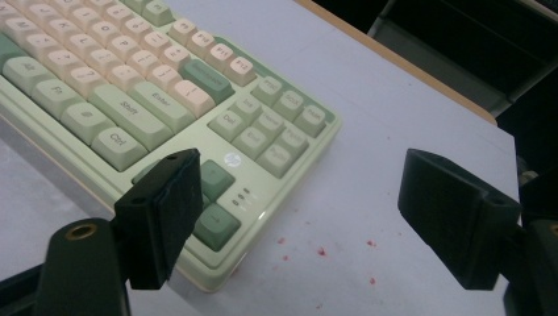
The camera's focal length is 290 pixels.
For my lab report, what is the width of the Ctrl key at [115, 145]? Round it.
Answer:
2 centimeters
